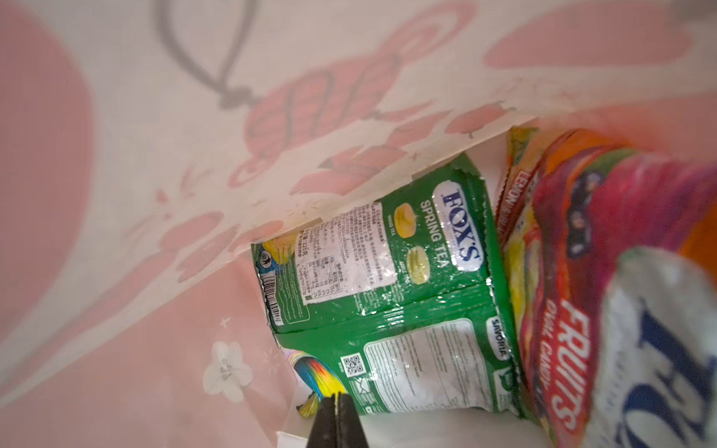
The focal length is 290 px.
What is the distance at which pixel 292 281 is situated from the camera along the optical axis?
6.41 inches

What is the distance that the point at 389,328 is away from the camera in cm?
15.0

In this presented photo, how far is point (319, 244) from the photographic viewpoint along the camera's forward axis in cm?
15.9

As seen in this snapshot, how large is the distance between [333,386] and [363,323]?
4.4 cm

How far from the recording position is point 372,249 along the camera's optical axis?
151 millimetres

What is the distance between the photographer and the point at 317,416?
7.8 cm

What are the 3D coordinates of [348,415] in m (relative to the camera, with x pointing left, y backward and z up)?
(0.003, -0.078, -0.052)

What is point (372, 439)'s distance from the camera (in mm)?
167

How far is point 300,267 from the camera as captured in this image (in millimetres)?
161

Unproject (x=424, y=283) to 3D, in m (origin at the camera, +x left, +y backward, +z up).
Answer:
(-0.033, -0.146, -0.029)

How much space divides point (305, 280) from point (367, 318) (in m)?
0.040

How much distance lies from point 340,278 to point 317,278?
13mm

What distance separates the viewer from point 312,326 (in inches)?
6.16

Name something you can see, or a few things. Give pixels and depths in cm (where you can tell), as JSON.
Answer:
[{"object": "red-orange packet", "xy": [582, 261]}, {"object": "green packet", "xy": [388, 284], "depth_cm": 14.9}]
